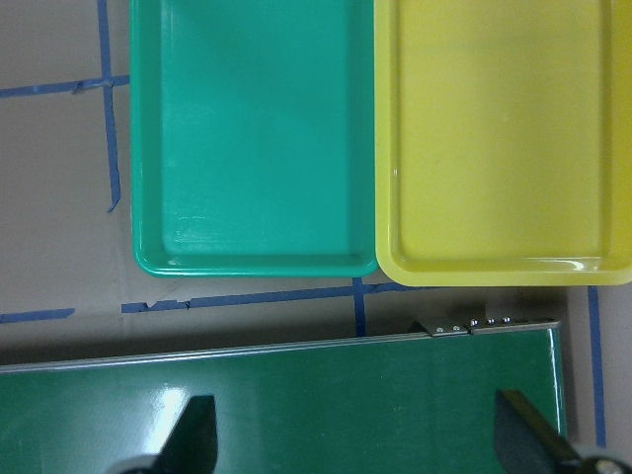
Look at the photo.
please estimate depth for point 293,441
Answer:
Roughly 16.1 in.
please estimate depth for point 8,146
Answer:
Roughly 19.1 in.
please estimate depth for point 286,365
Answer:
Roughly 16.0 in.
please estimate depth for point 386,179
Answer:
Roughly 17.3 in.
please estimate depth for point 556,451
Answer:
Roughly 4.3 in.
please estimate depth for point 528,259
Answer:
Roughly 18.2 in.
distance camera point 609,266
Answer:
Roughly 17.6 in.
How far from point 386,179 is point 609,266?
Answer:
Roughly 9.2 in.
